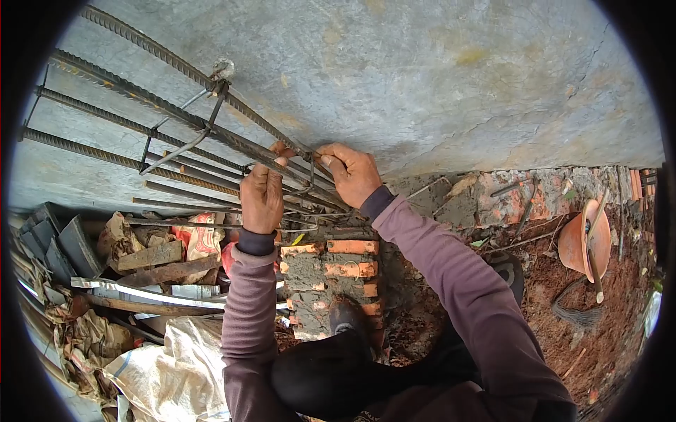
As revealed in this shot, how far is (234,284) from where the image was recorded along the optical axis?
0.934 feet

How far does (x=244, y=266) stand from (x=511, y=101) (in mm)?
451

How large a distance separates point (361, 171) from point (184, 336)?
0.80 metres

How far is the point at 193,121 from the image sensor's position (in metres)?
0.13

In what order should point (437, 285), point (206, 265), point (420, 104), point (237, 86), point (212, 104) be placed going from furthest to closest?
point (206, 265) → point (437, 285) → point (420, 104) → point (212, 104) → point (237, 86)

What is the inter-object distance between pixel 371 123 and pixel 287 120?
12.3cm

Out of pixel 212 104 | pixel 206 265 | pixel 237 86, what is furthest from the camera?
pixel 206 265

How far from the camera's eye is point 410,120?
29.0 centimetres

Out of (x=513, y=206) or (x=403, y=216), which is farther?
(x=513, y=206)

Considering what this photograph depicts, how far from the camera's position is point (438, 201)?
1.958ft

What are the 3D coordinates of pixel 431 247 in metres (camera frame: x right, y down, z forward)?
(0.128, 0.044, 0.288)

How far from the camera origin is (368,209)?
317mm

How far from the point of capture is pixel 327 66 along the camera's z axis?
175 millimetres

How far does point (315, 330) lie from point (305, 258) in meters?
0.26

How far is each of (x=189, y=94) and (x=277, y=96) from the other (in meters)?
0.11

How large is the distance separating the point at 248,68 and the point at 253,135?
150 millimetres

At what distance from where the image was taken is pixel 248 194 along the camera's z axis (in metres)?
0.27

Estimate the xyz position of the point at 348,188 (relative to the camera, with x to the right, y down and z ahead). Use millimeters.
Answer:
(11, -42, 318)

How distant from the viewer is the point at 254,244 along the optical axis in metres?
0.28

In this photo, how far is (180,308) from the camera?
645 mm

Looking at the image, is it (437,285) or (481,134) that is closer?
(437,285)

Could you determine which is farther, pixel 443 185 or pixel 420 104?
pixel 443 185

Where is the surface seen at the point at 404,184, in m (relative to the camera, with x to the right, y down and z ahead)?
(0.194, -0.097, 0.635)
